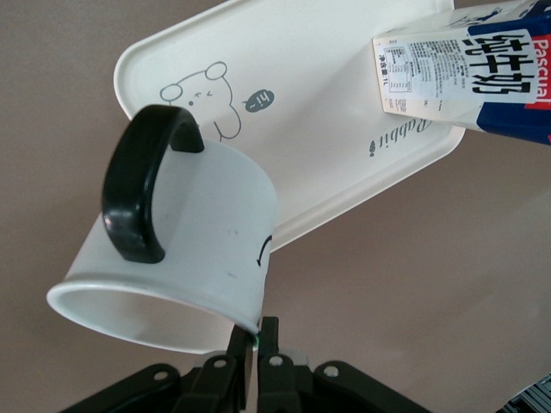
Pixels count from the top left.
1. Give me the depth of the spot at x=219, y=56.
27.1cm.
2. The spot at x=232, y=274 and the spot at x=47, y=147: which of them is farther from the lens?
The spot at x=47, y=147.
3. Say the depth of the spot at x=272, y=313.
39.1cm.
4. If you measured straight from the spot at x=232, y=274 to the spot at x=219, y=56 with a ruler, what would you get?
20.8cm.
